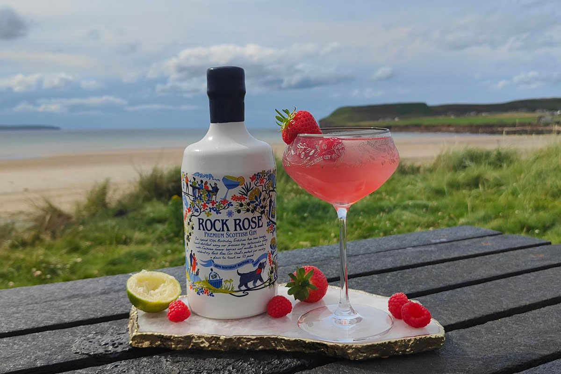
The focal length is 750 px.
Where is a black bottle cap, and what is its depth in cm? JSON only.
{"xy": [226, 93], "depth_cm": 68.7}
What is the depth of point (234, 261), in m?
0.69
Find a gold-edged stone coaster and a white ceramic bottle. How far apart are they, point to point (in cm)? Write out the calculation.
Gold-edged stone coaster: at (278, 332), depth ≈ 67.3 cm
White ceramic bottle: at (228, 210), depth ≈ 68.0 cm
Difference across the image ≈ 11.9 cm
Depth difference = 68.0 - 67.3 = 0.7 cm
Straight-line distance = √(difference across the image² + depth difference²) = √(11.9² + 0.7²) = 11.9 cm
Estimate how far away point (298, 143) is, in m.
0.69
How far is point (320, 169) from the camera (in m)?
0.67
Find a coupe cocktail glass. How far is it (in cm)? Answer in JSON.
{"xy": [341, 188], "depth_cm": 68.2}
